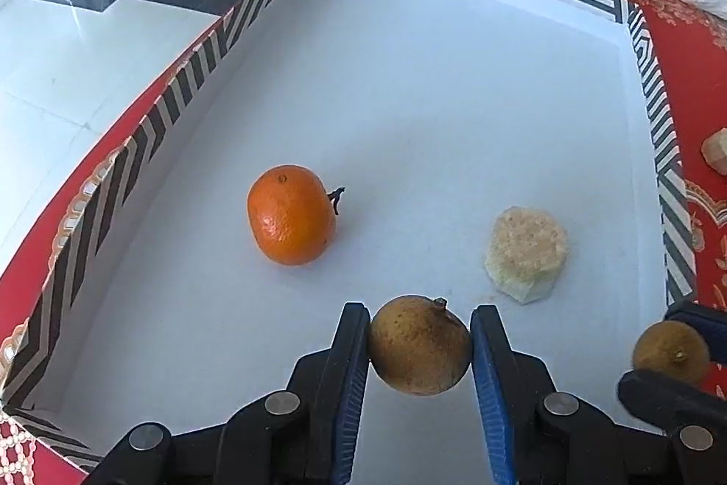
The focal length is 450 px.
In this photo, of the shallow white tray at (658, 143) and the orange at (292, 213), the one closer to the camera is the orange.
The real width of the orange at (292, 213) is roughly 3.2 cm.
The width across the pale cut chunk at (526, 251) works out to 3.1 cm.
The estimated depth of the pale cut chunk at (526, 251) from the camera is 16.8 cm.
